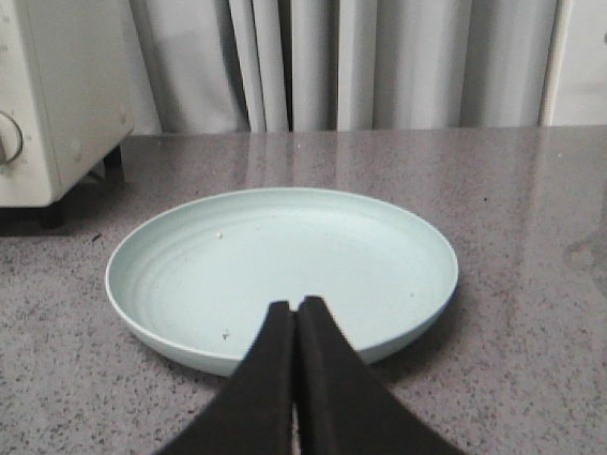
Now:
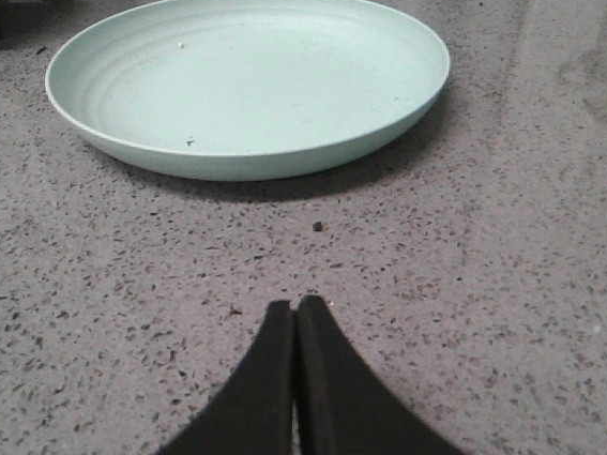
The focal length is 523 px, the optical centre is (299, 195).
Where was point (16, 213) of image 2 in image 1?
[68, 406]
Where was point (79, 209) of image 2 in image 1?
[125, 404]
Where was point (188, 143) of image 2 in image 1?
[224, 337]
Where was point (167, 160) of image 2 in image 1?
[208, 361]
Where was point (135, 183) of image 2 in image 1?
[175, 378]
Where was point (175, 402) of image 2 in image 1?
out of view
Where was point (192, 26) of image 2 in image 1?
[230, 218]
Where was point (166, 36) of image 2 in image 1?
[207, 228]
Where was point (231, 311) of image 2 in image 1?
out of view
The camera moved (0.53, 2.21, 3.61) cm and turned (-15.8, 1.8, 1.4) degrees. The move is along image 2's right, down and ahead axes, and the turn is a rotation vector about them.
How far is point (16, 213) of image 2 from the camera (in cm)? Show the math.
Same point in image 1: (68, 406)
Lens distortion: small
With the camera's turn undone = (68, 406) rotated by (15.8, -1.8, -1.4) degrees = (68, 259)
Parallax in x = 68 - 16 = 52 px
Pixels from centre = 68 - 299 = -231 px
Depth = (focal length * move right - pixels from centre * move ahead) / parallax = (523 * 0.53 - (-231) * 3.61) / 52 = (277.19 - (-833.91)) / 52 = 1111.1 / 52 = 21.4 cm
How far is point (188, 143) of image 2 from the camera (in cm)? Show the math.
Same point in image 1: (224, 337)
Lens distortion: small
With the camera's turn undone = (224, 337) rotated by (15.8, -1.8, -1.4) degrees = (212, 192)
Parallax in y = 192 - 143 = 49 px
Pixels from centre = 192 - 195 = -3 px
Depth = (focal length * move down - pixels from centre * move ahead) / parallax = (523 * 2.21 - (-3) * 3.61) / 49 = (1155.83 - (-10.83)) / 49 = 1166.66 / 49 = 23.8 cm
